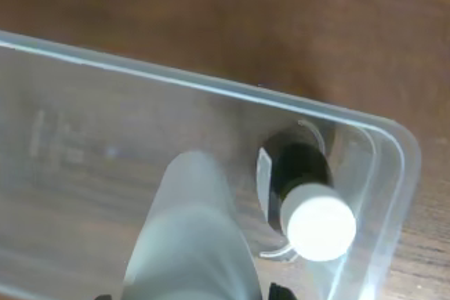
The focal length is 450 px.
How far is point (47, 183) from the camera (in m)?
0.33
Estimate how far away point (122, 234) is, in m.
0.33
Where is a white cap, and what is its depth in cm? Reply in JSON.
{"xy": [318, 221], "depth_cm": 19.3}
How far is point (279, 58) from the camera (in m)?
0.29
